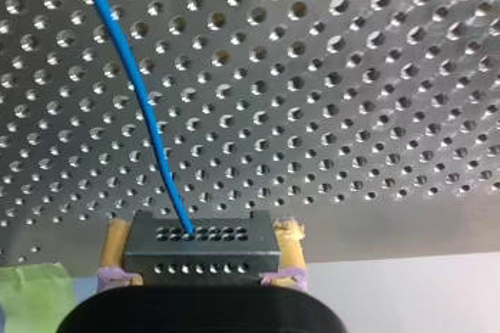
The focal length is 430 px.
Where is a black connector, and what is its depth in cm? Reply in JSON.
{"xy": [201, 253], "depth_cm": 10.7}
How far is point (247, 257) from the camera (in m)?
0.107
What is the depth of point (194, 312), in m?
0.079
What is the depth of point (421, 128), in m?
0.256
